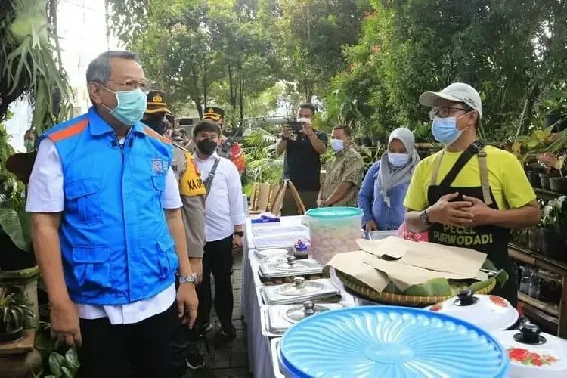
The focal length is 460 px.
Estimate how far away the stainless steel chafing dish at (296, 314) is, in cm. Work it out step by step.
Edge pixels: (263, 309), (344, 306)
Real size ~ 28.5 cm
Size in pixels = sqrt((344 - 263)**2 + (309 - 306)**2) = 81 px
Depth = focal length * real size / size in pixels = 460 * 28.5 / 81 = 161.9 cm
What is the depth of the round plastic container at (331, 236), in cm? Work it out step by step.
Edge pixels: (324, 207), (324, 265)
Real size ~ 29.7 cm
Size in pixels = 265 - 207 = 58 px
Depth = focal length * real size / size in pixels = 460 * 29.7 / 58 = 235.6 cm
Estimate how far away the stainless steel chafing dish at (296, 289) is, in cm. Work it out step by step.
Edge pixels: (261, 295), (334, 284)
Real size ~ 29.5 cm
Size in pixels = sqrt((334 - 261)**2 + (295 - 284)**2) = 74 px
Depth = focal length * real size / size in pixels = 460 * 29.5 / 74 = 183.4 cm
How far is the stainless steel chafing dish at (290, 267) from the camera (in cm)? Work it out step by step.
Edge pixels: (258, 272), (323, 266)
Real size ~ 31.6 cm
Size in pixels = sqrt((323 - 258)**2 + (272 - 266)**2) = 65 px
Depth = focal length * real size / size in pixels = 460 * 31.6 / 65 = 223.6 cm
